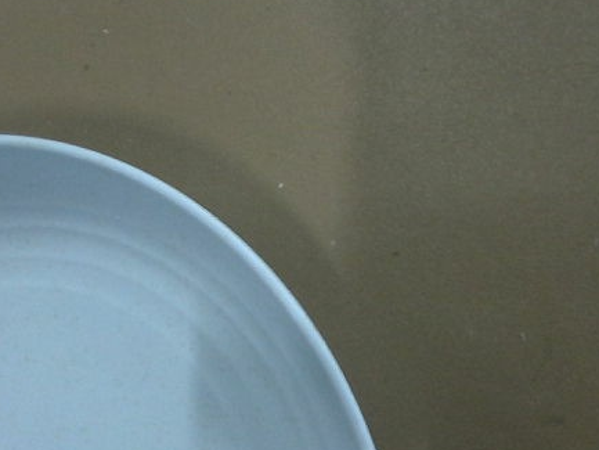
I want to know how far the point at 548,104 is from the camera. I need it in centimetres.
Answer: 16.5 centimetres
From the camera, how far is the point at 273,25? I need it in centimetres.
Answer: 18.7 centimetres
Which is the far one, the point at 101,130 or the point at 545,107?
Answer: The point at 101,130
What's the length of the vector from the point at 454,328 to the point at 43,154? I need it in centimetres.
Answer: 11.9 centimetres
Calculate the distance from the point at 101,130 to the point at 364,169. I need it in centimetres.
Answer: 8.2 centimetres
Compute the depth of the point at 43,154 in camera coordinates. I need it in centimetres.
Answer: 17.6 centimetres
